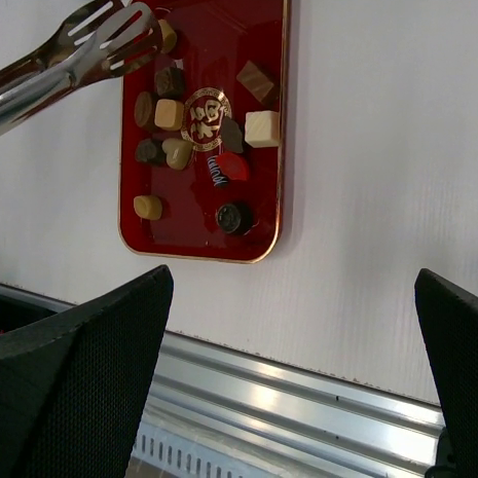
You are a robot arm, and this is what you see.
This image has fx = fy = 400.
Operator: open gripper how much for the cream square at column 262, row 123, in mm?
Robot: 27mm.
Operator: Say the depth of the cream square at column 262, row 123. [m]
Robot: 0.31m.
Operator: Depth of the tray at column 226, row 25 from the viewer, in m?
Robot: 0.34m.
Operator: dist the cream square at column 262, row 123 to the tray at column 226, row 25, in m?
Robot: 0.10m.
